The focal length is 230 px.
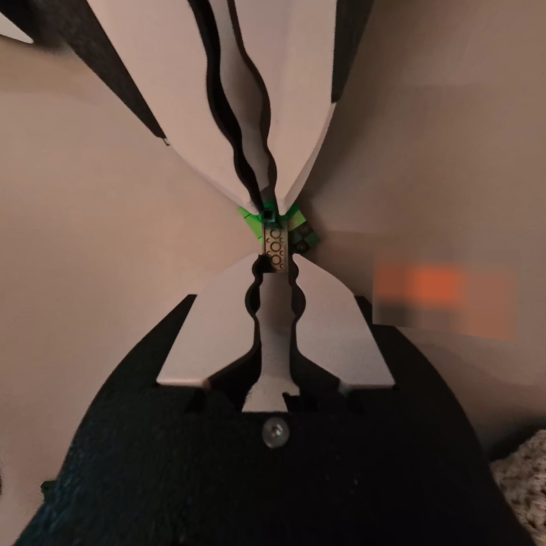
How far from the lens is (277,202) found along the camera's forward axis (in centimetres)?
11.2

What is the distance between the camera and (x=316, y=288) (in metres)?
0.10

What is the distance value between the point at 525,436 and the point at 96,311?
33.6cm

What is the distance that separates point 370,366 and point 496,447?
203 mm

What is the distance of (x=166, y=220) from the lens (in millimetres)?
166

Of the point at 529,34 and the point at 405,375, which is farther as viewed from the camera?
the point at 529,34

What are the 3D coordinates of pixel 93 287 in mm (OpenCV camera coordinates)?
(-136, 11, 173)

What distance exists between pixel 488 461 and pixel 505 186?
202mm

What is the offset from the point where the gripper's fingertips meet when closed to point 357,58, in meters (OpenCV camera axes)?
(0.054, -0.130, 0.004)

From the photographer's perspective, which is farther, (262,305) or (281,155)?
(262,305)

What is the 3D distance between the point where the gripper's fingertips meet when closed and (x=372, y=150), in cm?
10.0

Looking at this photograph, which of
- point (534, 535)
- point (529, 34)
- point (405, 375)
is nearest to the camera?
point (405, 375)

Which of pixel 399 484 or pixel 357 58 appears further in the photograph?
pixel 357 58

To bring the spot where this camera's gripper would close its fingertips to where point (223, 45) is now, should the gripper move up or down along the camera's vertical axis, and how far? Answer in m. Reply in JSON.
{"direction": "up", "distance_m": 0.141}

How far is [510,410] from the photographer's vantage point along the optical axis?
169mm

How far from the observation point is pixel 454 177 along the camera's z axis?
15.4 centimetres

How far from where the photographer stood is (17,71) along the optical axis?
0.16 metres

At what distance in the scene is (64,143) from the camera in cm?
16.2

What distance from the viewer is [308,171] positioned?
10.3cm

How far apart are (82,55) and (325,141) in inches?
5.09

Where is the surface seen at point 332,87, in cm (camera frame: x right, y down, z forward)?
(1.9, -6.0, 7.4)

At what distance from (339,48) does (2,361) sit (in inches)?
11.65

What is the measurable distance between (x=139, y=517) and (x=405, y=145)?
20.3cm

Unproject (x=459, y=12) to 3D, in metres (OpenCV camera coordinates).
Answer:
(0.116, -0.162, 0.143)

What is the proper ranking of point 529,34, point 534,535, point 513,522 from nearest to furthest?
point 513,522, point 534,535, point 529,34

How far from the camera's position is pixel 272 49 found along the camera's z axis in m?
0.07

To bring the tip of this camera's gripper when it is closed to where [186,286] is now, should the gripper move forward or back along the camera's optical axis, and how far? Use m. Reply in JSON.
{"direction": "forward", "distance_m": 0.027}
